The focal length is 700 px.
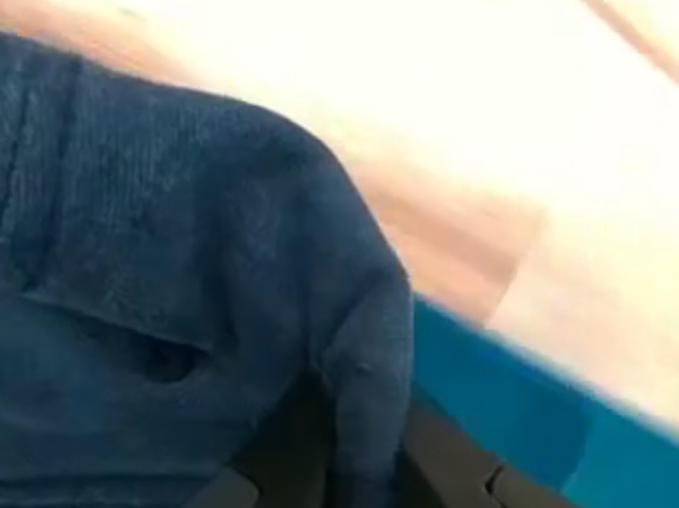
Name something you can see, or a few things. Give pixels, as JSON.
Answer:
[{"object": "dark blue hat", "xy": [18, 287]}]

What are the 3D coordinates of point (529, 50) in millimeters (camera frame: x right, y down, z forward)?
(47, -51, 181)

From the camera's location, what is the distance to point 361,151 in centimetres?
17.2

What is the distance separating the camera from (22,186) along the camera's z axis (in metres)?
0.110

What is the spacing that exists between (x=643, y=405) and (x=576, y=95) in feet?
0.331

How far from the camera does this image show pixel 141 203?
11.2 centimetres

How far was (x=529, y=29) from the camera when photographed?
0.180m

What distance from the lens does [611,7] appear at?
18.6 cm

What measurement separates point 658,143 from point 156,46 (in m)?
0.138

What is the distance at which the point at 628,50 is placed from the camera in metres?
0.191

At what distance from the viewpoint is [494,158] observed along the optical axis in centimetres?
18.5

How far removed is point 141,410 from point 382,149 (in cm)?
9.0

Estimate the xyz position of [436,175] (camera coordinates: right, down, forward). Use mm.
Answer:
(24, -20, 180)

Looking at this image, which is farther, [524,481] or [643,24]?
[643,24]

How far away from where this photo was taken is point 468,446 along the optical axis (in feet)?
0.264

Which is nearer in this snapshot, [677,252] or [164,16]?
[164,16]

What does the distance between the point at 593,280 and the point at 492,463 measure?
5.56 inches

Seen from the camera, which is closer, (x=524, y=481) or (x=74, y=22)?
(x=524, y=481)
